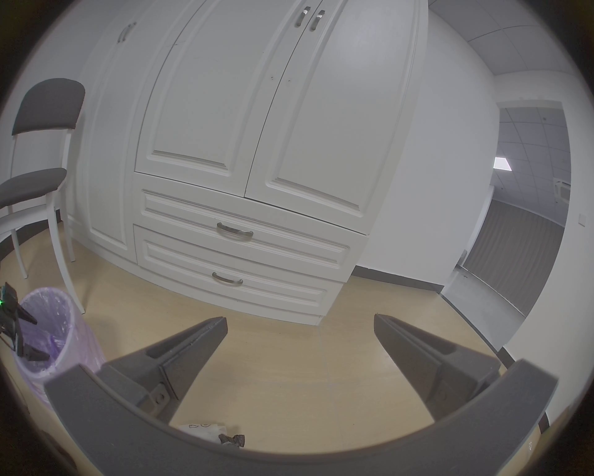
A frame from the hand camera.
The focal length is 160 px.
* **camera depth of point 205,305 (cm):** 56
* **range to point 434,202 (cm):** 103
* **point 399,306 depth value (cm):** 101
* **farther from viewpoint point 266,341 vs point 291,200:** point 266,341
